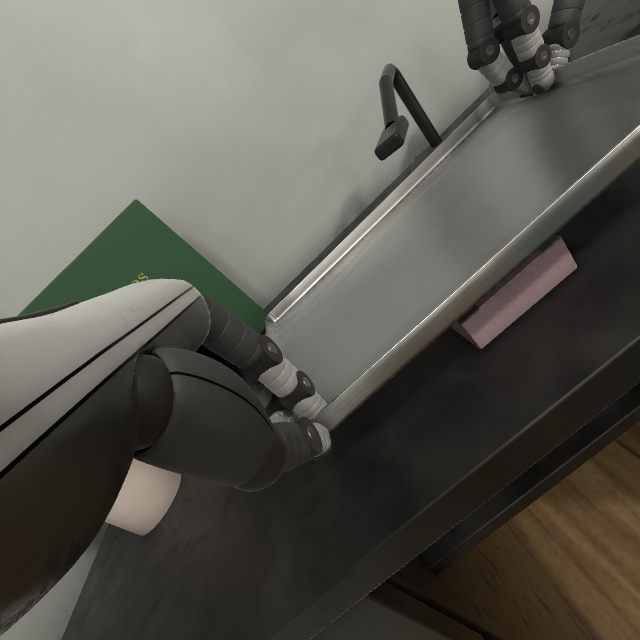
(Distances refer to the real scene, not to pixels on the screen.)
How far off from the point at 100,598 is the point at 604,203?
524 mm

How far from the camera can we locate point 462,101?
0.552 meters

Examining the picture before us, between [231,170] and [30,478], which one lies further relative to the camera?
[231,170]

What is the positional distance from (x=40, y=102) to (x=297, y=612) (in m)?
0.632

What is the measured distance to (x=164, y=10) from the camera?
1.459ft

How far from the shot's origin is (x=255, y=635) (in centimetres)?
18.4

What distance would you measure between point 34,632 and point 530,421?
0.499 metres

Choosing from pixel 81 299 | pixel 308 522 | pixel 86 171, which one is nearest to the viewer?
pixel 308 522

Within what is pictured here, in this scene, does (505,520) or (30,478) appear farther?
(505,520)

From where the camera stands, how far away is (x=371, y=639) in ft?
0.718

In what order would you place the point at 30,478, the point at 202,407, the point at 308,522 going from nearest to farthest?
the point at 30,478
the point at 202,407
the point at 308,522

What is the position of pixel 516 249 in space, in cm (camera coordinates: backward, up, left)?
(-15.2, 3.1, -8.7)

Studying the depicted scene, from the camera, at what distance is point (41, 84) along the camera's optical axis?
450 mm

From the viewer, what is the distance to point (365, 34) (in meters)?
0.495

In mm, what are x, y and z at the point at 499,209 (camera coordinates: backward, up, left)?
(-199, 64, -104)

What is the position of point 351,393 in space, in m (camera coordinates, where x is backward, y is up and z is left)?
(-0.166, -0.035, -0.015)

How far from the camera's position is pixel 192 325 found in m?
0.109

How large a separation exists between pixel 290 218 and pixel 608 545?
862 mm

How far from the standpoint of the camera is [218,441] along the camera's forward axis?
87 mm

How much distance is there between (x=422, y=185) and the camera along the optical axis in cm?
32.1

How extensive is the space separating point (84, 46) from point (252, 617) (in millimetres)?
635

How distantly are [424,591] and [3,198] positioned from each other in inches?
27.00

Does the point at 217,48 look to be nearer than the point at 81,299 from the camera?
No
